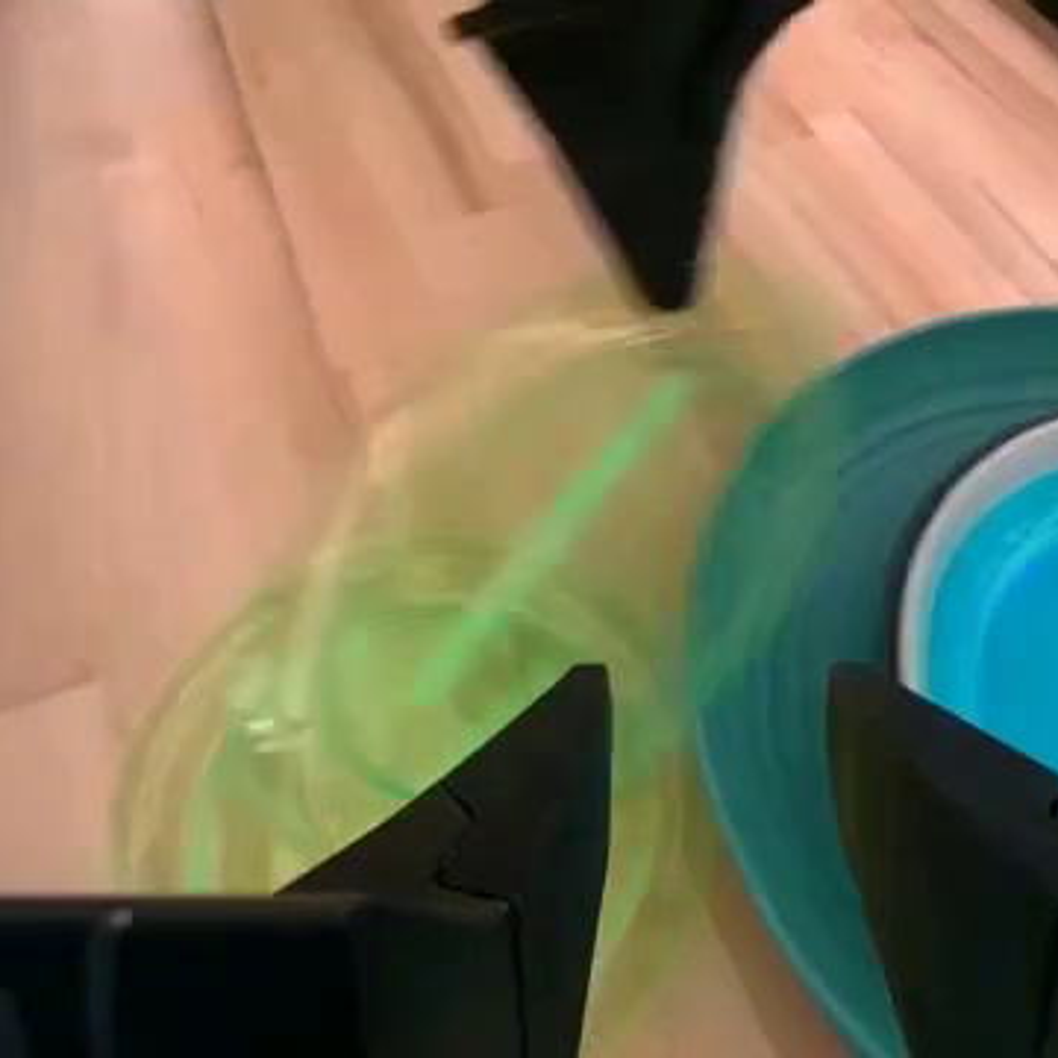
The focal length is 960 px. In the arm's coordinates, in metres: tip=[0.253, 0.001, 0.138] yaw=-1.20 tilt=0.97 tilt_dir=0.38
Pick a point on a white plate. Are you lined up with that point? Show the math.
White plate: at (959, 515)
Going straight down, the gripper lands at: (693, 963)
Offset right in the image ~ 0.077 m
Offset up in the image ~ 0.111 m
Image right, in the arm's axes = (cos(yaw), sin(yaw)) = (cos(-1.20), sin(-1.20)) = (0.362, -0.932)
Image up, in the arm's axes = (-sin(yaw), cos(yaw)) = (0.932, 0.362)
Move = offset right * image right + offset up * image up = 0.077 * (0.362, -0.932) + 0.111 * (0.932, 0.362) = (0.131, -0.032) m
New position = tip + move = (0.253, 0.001) + (0.131, -0.032) = (0.384, -0.031) m
Distance to move = sqrt(0.131**2 + (-0.032)**2) = 0.135 m
Lined up (within 0.02 m)? 0.135 >= 0.02, so no
